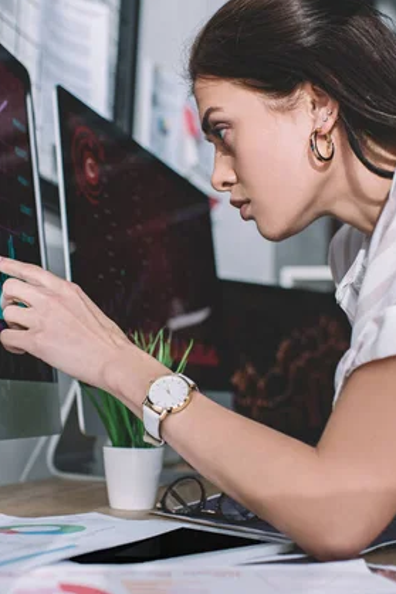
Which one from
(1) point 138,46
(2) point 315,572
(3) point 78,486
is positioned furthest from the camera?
(1) point 138,46

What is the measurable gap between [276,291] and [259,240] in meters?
1.08

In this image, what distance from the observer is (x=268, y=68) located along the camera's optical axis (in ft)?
2.96

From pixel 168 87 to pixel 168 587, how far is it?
1603 mm

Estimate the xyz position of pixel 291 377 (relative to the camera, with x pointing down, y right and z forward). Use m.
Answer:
(0.15, 0.18, 1.55)

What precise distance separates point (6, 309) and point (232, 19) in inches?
17.2

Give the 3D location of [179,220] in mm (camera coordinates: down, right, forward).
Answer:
(-129, -31, 1363)

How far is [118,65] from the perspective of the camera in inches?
66.8

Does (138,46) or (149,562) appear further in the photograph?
(138,46)

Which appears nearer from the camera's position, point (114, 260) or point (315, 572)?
point (315, 572)

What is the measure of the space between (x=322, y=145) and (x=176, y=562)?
0.54 meters

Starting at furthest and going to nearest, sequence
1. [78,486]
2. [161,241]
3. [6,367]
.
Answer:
[161,241] → [78,486] → [6,367]

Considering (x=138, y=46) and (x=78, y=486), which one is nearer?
(x=78, y=486)

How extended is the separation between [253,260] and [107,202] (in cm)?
152

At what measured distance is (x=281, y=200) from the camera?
37.4 inches

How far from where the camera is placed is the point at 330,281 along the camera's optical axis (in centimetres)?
234

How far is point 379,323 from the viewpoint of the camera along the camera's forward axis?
2.23ft

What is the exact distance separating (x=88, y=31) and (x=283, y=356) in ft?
2.32

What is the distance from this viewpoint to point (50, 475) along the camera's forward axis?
4.07 feet

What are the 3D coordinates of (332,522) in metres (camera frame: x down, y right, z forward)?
(0.17, 0.10, 0.62)

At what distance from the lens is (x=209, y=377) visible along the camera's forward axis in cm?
133

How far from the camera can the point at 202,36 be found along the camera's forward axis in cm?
98

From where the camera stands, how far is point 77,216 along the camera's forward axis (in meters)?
1.00
